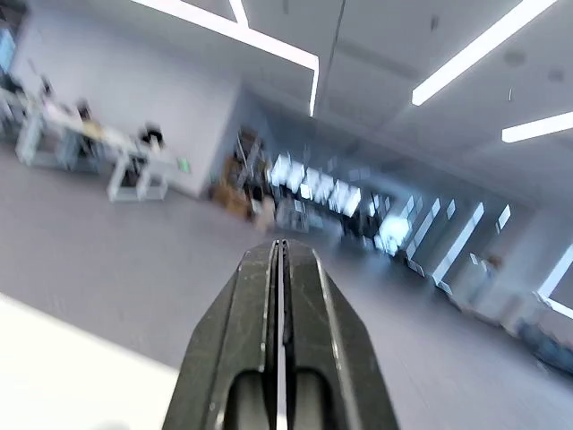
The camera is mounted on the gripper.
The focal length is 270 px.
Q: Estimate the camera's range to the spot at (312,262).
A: The spot at (312,262) sits about 7.8cm away.
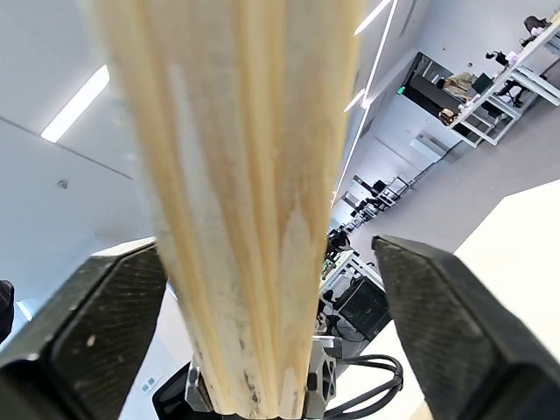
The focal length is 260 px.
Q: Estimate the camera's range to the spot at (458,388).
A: The spot at (458,388) sits about 7.2cm away.
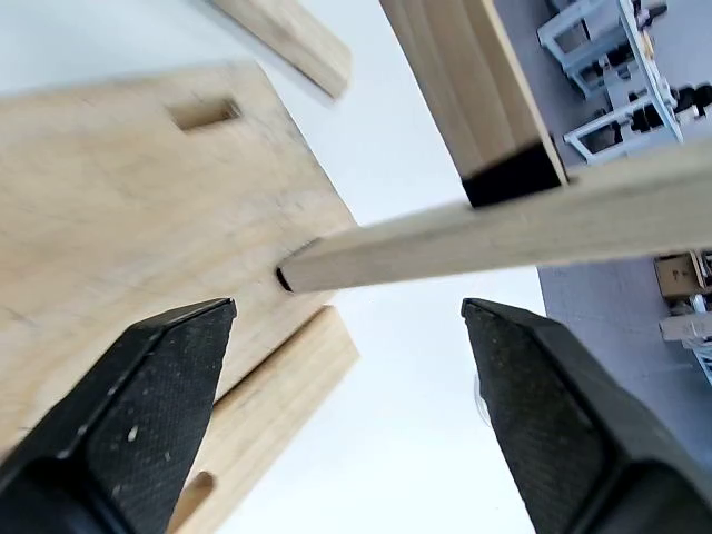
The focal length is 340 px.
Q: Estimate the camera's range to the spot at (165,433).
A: The spot at (165,433) sits about 6.8cm away.
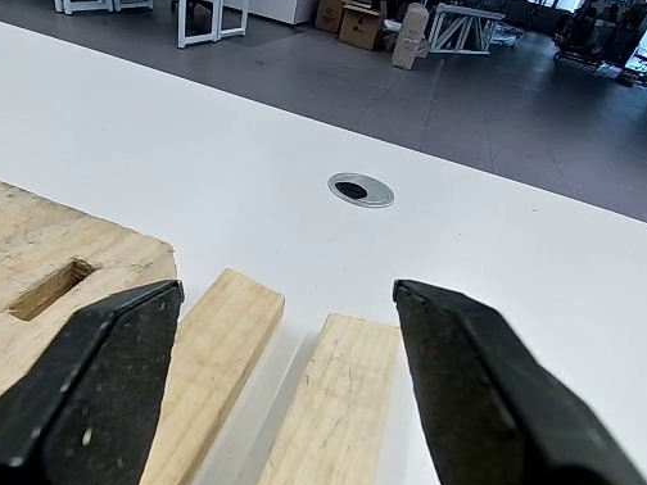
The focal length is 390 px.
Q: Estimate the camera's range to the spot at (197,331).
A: The spot at (197,331) sits about 16.3cm away.
